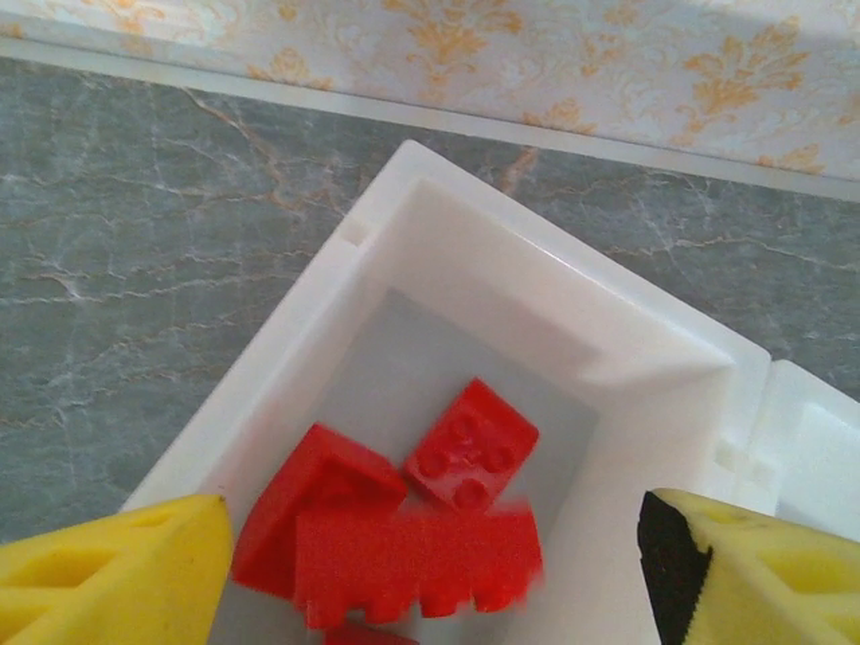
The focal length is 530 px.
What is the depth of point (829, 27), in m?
0.225
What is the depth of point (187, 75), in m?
0.241
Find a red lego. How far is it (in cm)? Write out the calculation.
Pixel: (481, 440)
Opposite edges: (435, 498), (509, 406)
Apparent size = √((509 - 435)² + (498 - 406)²) = 118 px
Physical size ≈ 4.2 cm
Distance = focal length · physical size / apparent size = 530 · 4.2 / 118 = 18.9 cm
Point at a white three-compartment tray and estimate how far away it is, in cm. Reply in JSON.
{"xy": [444, 285], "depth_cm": 18.5}
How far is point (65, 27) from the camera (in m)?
0.235
